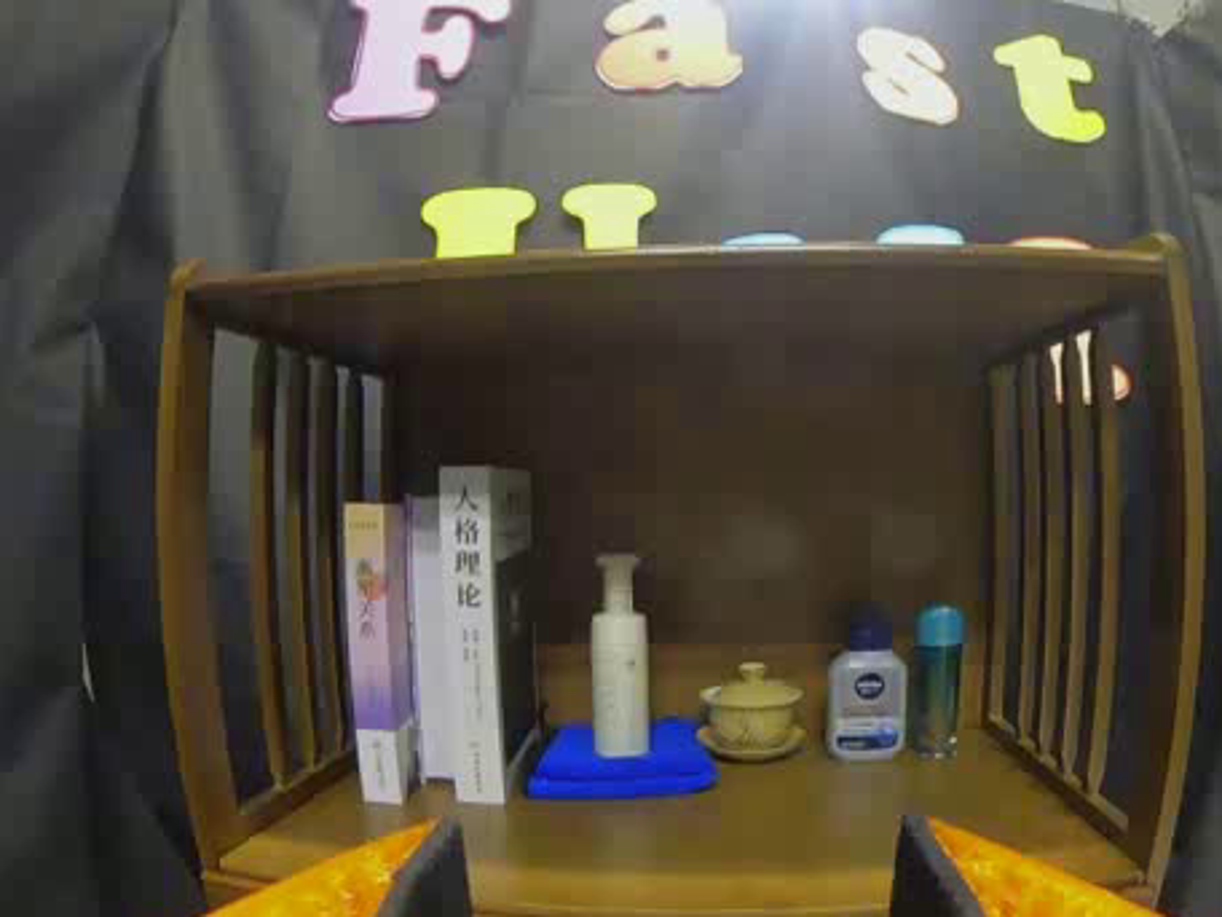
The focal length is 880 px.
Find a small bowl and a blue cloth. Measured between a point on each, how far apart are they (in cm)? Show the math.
Small bowl: pixel (754, 701), depth: about 67.9 cm
Blue cloth: pixel (671, 768), depth: about 61.8 cm
Difference in the image plane: about 7.7 cm
Depth difference = 67.9 - 61.8 = 6.1 cm
Straight-line distance = sqrt(difference in the image plane^2 + depth difference^2) = sqrt(7.7^2 + 6.1^2) = 9.8 cm
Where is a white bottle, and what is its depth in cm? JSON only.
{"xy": [625, 660], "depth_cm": 67.0}
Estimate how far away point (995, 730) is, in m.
0.718
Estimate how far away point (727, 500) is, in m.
0.779
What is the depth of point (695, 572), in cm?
77.8
